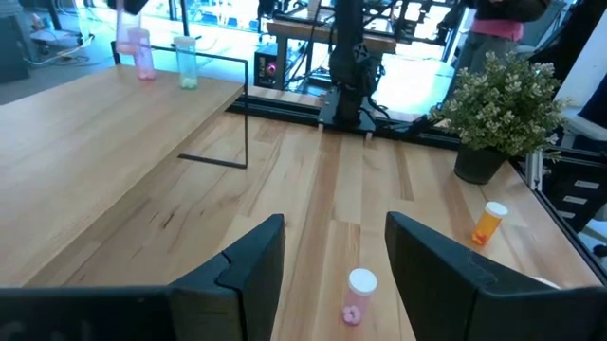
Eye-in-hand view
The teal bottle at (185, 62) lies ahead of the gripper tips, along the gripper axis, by 12.6in.
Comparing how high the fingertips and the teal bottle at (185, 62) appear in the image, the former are lower.
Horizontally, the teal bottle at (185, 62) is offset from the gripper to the left.
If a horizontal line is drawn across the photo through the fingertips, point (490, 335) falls below it.
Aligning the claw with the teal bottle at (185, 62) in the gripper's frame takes 6.6in to the left and 2.2in up.
